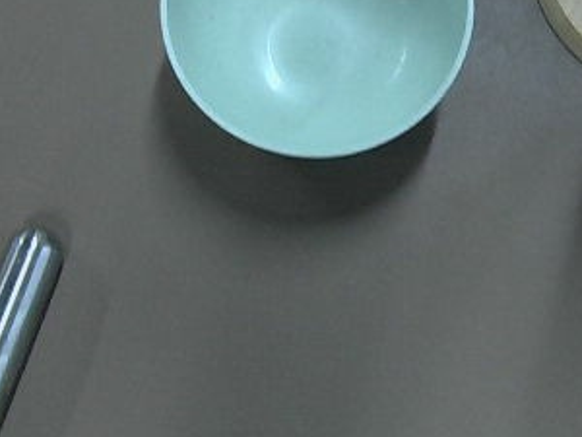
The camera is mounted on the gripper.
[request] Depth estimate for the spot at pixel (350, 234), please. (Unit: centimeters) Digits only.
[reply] 42.2
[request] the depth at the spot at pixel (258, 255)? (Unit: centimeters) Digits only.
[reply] 42.5
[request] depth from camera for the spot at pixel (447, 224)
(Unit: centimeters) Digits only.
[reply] 41.8
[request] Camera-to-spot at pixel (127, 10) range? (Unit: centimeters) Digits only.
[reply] 44.8
